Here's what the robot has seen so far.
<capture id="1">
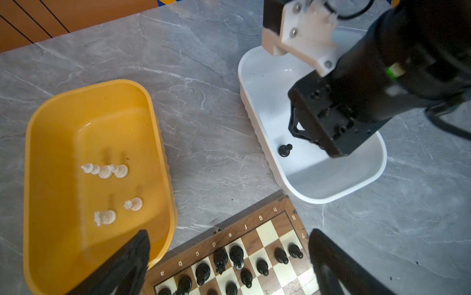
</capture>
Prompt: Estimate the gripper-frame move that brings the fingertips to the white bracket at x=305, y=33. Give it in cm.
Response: 7.1 cm to the right, 10.4 cm up and 11.4 cm forward to get there.

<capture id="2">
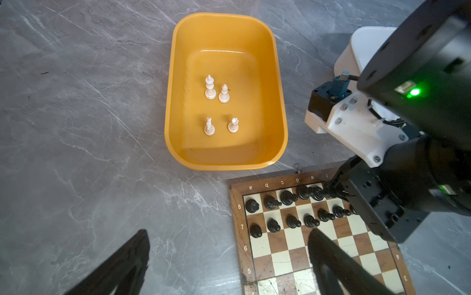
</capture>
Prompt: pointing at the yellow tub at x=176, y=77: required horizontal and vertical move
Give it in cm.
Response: Translate 7.8 cm to the left and 6.0 cm up.

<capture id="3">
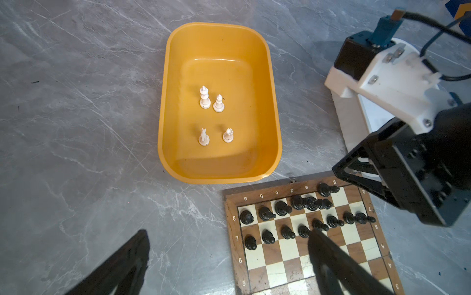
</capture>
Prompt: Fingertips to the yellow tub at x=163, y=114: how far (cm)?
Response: Estimated at 17.7 cm.

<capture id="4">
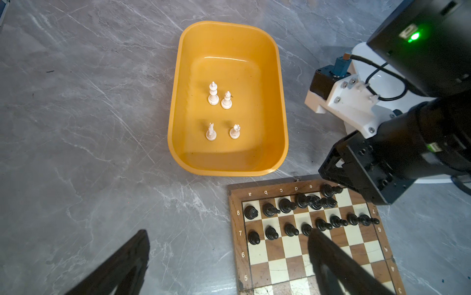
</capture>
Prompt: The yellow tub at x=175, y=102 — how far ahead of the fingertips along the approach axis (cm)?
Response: Still 17.1 cm.

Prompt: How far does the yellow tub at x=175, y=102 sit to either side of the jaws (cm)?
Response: Looks like 7.3 cm to the left.

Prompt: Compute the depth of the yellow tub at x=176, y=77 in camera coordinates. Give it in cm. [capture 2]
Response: 25.3 cm or so.

